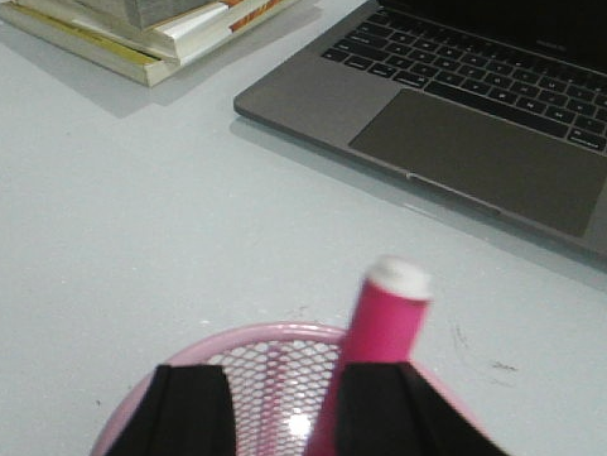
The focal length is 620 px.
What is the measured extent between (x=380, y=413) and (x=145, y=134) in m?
0.32

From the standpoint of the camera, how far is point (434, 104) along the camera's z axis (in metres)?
0.42

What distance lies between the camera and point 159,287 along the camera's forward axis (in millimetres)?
294

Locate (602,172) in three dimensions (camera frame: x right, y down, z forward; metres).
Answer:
(0.175, -0.032, 0.379)

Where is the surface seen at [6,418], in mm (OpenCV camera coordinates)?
(-116, 74, 237)

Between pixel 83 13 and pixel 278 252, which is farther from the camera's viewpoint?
pixel 83 13

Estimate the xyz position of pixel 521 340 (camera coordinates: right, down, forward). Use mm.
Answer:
(100, 52, 292)

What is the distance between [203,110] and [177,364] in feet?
0.94

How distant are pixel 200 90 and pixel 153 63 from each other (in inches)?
1.38

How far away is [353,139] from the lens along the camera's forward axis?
0.38 m

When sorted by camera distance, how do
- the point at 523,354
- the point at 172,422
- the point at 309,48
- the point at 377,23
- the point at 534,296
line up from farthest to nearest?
the point at 377,23
the point at 309,48
the point at 534,296
the point at 523,354
the point at 172,422

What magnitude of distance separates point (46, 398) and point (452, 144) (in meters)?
0.27

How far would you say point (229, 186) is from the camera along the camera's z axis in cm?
35.4

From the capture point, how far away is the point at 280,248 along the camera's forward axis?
12.63 inches

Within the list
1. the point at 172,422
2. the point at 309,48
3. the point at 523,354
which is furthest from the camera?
the point at 309,48

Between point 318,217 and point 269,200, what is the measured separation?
0.098 ft

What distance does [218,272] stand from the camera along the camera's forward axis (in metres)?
0.30

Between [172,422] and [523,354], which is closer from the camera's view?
[172,422]

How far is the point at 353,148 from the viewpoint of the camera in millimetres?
376

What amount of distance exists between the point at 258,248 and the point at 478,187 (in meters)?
0.13

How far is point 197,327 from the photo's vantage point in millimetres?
278

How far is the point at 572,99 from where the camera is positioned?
44.1 cm

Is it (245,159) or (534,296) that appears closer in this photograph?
(534,296)
